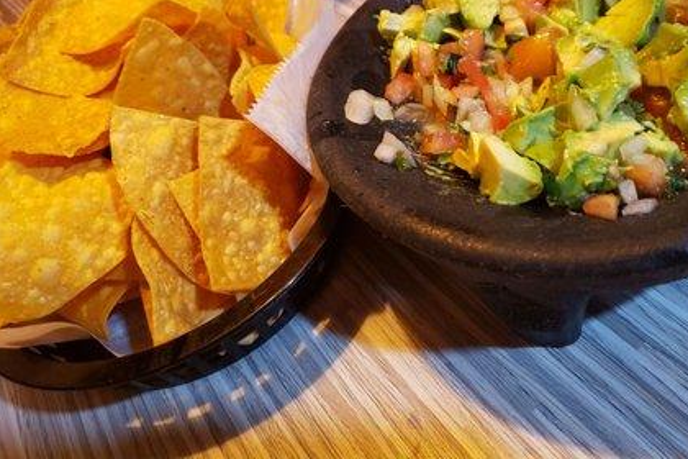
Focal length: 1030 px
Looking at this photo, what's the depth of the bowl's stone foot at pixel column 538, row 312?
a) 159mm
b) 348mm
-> b
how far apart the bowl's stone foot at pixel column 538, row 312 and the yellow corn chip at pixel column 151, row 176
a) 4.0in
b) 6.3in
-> b
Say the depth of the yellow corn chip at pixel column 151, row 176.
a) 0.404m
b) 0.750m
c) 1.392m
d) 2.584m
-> a
